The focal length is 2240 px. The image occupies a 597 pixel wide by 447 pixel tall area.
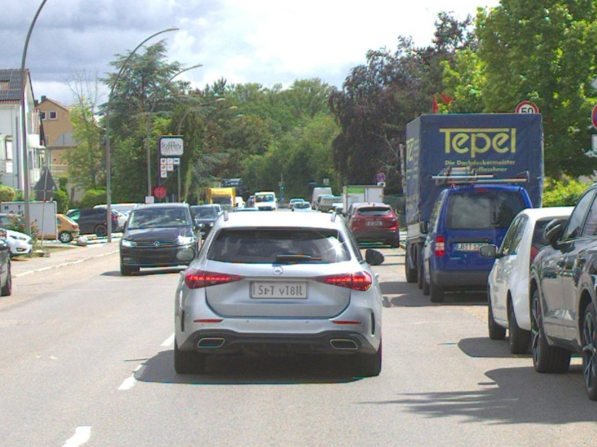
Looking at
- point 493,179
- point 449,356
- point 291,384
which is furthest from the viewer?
point 493,179

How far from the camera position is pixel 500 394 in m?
18.0

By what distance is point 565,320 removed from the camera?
19305 millimetres

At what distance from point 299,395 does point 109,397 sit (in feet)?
4.92

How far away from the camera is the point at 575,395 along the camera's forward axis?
1777 cm

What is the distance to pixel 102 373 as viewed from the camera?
19799 mm

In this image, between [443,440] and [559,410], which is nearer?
[443,440]

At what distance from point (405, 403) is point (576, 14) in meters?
43.0

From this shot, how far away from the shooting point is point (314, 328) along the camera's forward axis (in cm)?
1822

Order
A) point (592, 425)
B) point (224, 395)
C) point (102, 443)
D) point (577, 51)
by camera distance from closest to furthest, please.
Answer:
point (102, 443), point (592, 425), point (224, 395), point (577, 51)

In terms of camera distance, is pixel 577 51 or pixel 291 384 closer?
pixel 291 384

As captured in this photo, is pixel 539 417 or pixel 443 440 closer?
pixel 443 440

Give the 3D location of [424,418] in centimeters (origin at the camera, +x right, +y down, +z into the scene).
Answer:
(90, 138, 1598)

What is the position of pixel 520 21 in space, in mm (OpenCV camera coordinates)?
(5940, -5378, 59818)

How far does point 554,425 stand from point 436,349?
8.04 metres

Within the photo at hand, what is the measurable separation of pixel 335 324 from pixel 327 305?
7.2 inches

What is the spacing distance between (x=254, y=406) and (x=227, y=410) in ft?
1.34

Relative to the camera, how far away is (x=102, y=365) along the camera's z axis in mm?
20701

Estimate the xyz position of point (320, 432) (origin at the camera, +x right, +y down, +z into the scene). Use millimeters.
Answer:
(147, 1381, 14836)

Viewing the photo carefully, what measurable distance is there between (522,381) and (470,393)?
112cm

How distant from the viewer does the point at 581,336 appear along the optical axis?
1859 centimetres

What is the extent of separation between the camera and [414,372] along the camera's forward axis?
2010 centimetres

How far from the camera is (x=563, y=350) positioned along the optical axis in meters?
19.6
